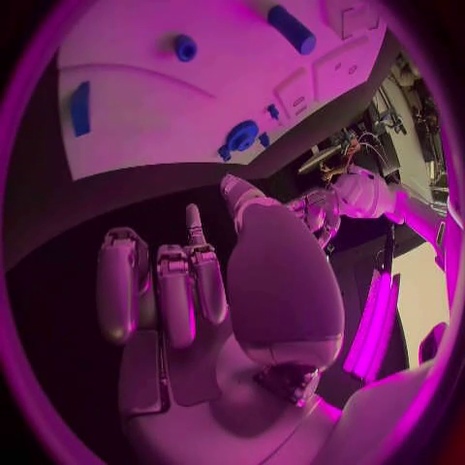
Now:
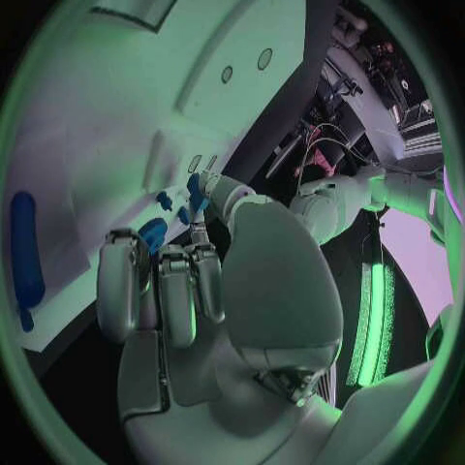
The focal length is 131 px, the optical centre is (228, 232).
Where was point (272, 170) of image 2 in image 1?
[305, 167]
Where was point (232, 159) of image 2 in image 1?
[303, 121]
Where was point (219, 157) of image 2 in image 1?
[303, 111]
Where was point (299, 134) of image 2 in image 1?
[339, 144]
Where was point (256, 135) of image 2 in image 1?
[322, 114]
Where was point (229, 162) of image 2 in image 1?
[301, 122]
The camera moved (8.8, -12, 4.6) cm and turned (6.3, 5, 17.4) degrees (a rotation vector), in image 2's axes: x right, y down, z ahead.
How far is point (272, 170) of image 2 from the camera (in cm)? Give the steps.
Same point in image 1: (305, 167)
Lens distortion: too large to triangulate
Estimated depth ~ 150.9 cm
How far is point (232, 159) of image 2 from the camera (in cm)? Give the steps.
Same point in image 1: (303, 121)
Lens distortion: too large to triangulate
Estimated depth ~ 24.5 cm
